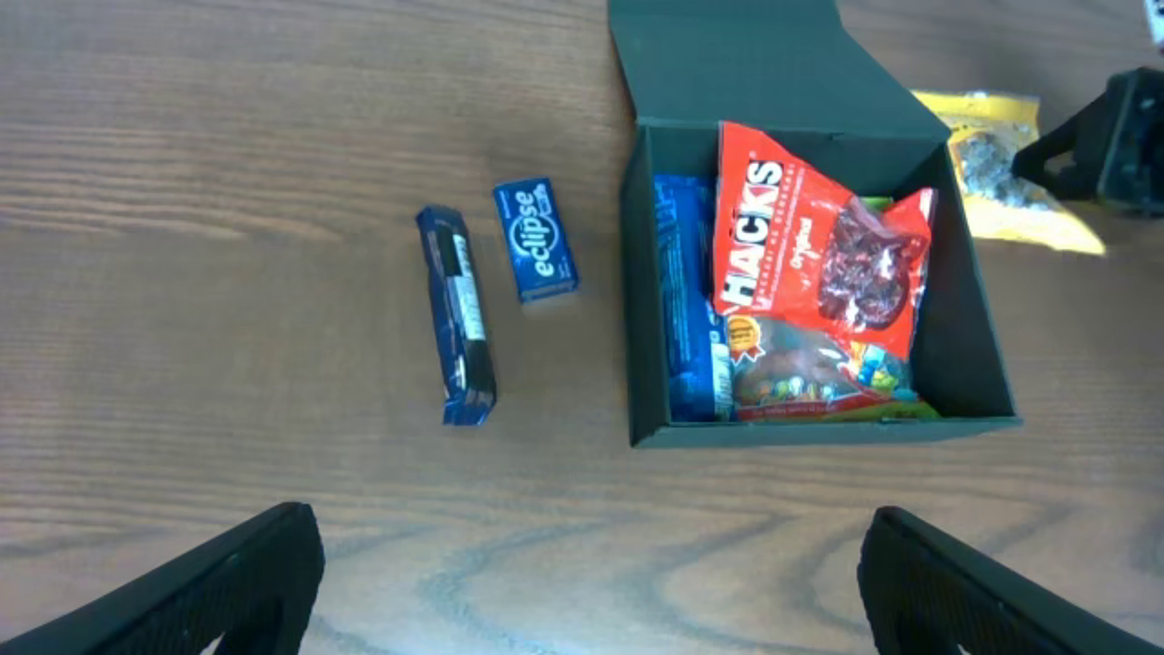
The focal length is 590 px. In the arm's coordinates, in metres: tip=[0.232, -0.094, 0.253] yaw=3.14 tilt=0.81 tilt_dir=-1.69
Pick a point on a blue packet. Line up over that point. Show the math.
Blue packet: at (539, 257)
Going straight down, the gripper lands at: (526, 538)
Error right in the image ≈ 0.001 m
Error up in the image ≈ 0.168 m
Image right, in the arm's axes = (cos(yaw), sin(yaw)) = (cos(3.14), sin(3.14)) = (-1.000, 0.002)
Image up, in the arm's axes = (-sin(yaw), cos(yaw)) = (-0.002, -1.000)
Move = error right × image right + error up × image up = 0.001 × (-1.000, 0.002) + 0.168 × (-0.002, -1.000) = (-0.001, -0.168) m
New position = tip + move = (0.232, -0.094) + (-0.001, -0.168) = (0.231, -0.262) m
Length of the move = √((-0.001)² + (-0.168)²) = 0.168 m
Lined up before moving (within 0.02 m)? 0.168 ≥ 0.02, so no
